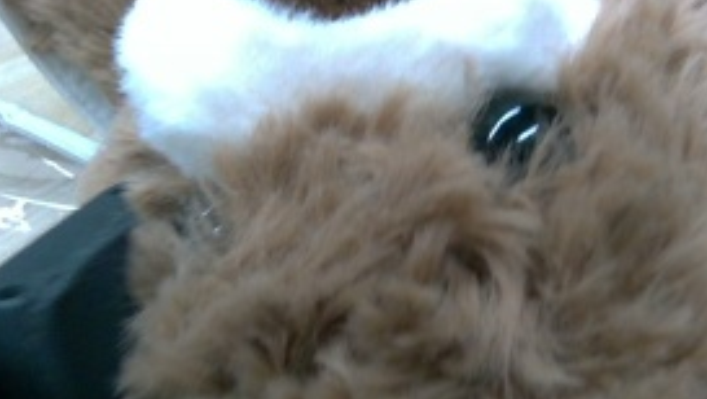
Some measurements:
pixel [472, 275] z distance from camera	64 millimetres.
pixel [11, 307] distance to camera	65 millimetres.
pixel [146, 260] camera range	76 millimetres.
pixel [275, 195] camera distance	70 millimetres.
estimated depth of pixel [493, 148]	71 millimetres.
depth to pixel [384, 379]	62 millimetres.
